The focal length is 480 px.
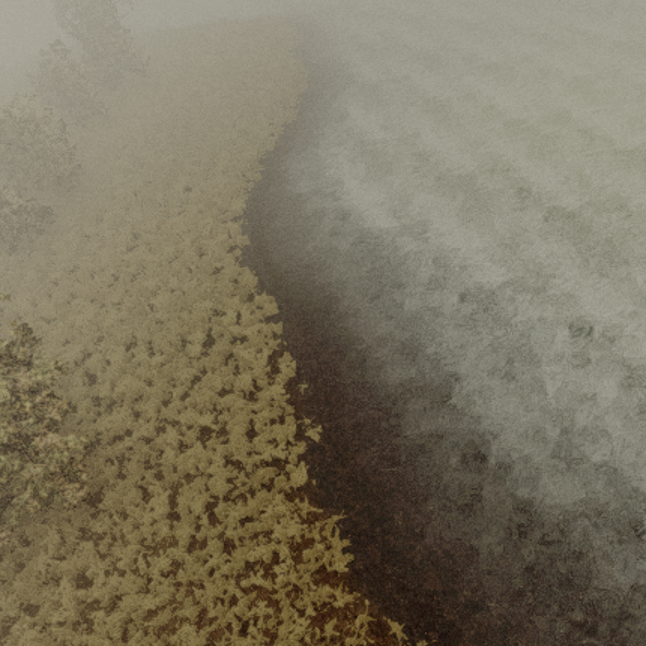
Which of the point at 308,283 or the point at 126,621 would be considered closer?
the point at 126,621

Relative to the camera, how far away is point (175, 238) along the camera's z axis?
2006 cm

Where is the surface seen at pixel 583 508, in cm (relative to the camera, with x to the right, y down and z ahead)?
(580, 408, 1062)

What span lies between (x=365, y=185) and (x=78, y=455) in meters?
14.8

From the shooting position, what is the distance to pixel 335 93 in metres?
27.4

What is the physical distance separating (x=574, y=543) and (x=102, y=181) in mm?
24833

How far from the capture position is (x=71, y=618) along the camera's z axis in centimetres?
1109

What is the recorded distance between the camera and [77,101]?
28.7m

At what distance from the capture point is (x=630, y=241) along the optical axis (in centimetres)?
1567

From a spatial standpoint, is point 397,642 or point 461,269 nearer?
point 397,642

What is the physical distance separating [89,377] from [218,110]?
1879 cm

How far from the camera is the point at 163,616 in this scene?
1072 cm

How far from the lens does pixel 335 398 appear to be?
13745 millimetres

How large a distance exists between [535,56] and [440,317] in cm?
2114

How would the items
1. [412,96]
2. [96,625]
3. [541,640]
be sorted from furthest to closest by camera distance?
[412,96], [96,625], [541,640]

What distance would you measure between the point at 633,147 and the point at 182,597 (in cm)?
2247

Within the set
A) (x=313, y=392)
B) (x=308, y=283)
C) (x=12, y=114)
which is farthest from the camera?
(x=12, y=114)

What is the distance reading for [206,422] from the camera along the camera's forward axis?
13761 millimetres

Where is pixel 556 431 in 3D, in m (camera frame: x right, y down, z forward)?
(5.85, 2.68, 11.86)

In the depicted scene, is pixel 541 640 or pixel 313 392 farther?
pixel 313 392

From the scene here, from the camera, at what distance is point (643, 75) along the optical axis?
903 inches
